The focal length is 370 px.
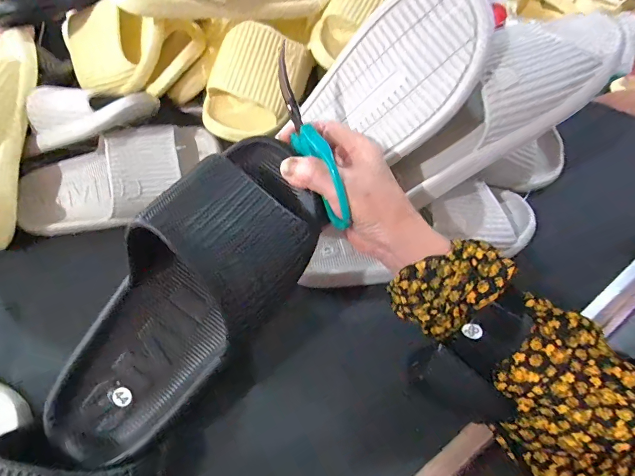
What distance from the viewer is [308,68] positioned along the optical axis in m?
0.465

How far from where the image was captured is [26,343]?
344 millimetres

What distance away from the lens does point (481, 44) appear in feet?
1.005

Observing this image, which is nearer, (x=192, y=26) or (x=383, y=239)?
(x=383, y=239)

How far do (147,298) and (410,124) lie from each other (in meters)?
0.258

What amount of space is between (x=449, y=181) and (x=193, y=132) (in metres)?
0.307

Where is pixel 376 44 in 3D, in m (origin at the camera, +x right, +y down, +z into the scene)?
(0.051, -0.171, 0.339)

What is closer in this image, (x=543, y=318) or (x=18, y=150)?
(x=543, y=318)

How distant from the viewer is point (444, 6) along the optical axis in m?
0.314

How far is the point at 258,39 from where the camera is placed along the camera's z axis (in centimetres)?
42.0

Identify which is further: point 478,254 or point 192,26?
point 192,26

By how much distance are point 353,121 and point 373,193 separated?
0.114 metres

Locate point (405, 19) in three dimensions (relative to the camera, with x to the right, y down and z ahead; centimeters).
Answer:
(7.2, -18.4, 32.5)

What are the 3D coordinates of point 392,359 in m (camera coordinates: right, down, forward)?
(0.066, 0.111, 0.349)

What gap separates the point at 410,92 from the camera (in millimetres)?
331

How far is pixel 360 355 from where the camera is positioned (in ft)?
1.147

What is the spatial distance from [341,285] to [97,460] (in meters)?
0.239

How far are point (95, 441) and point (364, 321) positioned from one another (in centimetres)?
23.8

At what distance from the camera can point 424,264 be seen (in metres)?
0.278

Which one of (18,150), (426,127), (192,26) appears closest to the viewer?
(426,127)

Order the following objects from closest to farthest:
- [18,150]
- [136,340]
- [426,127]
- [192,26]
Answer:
[136,340] → [426,127] → [18,150] → [192,26]

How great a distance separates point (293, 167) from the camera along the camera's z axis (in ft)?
0.947

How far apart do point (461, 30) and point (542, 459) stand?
327 mm
